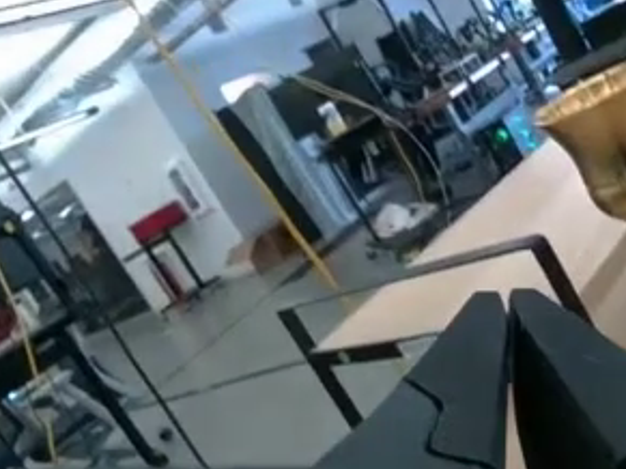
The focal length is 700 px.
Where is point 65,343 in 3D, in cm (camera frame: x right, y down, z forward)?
(-94.9, 42.0, 295.5)

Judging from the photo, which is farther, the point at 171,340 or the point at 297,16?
the point at 171,340

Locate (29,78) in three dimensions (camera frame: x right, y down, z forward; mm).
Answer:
(-1944, -1095, 5174)

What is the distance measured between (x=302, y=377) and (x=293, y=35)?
2679 mm

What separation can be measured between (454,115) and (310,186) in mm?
1141

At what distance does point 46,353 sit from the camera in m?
2.85

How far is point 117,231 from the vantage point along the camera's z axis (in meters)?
5.68

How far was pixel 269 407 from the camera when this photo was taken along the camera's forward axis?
3654mm

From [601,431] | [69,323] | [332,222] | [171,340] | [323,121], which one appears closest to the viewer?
[601,431]

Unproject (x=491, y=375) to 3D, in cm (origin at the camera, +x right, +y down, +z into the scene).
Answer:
(1.9, 1.5, 7.4)

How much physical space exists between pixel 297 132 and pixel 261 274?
1.55 metres

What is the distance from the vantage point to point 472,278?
381 mm

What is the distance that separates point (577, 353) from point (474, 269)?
0.32 metres

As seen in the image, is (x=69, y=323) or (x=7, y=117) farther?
(x=7, y=117)

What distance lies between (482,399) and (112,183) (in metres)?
5.80

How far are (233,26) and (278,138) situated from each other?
0.96m

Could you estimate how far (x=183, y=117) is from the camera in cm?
567.8

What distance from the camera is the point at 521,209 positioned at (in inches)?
17.89

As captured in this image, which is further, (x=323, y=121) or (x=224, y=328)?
(x=224, y=328)

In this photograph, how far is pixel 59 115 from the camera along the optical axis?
5520mm

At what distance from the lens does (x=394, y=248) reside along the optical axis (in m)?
4.78

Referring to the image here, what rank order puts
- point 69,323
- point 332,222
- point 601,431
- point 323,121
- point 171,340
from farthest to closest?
point 171,340 > point 332,222 > point 323,121 > point 69,323 > point 601,431

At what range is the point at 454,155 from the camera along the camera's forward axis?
484.4cm
